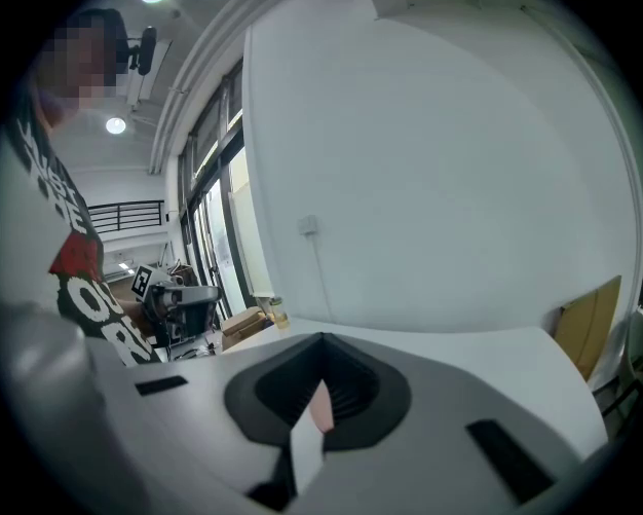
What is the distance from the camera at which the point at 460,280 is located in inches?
17.61

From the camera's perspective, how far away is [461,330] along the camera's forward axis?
0.452 m

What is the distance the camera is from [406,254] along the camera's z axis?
545 mm

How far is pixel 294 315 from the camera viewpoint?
3.028ft

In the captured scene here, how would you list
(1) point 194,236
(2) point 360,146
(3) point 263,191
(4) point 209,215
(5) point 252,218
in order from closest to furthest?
1. (2) point 360,146
2. (3) point 263,191
3. (5) point 252,218
4. (4) point 209,215
5. (1) point 194,236

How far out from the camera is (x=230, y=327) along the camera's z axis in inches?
33.28

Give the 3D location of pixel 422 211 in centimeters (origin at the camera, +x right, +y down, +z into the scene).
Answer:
(36.5, -16.8, 48.7)

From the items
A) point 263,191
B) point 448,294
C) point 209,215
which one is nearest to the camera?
point 448,294

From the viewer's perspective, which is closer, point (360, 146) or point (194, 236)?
point (360, 146)

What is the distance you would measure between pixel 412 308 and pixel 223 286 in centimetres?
243.4

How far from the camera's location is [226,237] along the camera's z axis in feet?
5.883

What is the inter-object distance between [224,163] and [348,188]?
189.7 centimetres

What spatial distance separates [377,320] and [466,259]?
443 mm

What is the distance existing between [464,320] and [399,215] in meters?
0.494

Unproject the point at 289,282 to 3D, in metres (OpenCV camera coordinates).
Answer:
(-0.191, 0.145, 0.896)

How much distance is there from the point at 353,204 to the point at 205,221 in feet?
8.008

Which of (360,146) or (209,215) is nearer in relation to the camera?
(360,146)

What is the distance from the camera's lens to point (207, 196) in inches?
79.81

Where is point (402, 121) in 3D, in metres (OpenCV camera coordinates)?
(0.310, -0.531, 0.444)

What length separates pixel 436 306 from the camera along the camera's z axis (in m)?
0.507

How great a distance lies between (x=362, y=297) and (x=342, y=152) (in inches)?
25.64

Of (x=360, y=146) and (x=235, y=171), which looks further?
(x=235, y=171)

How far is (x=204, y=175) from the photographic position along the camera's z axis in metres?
1.799
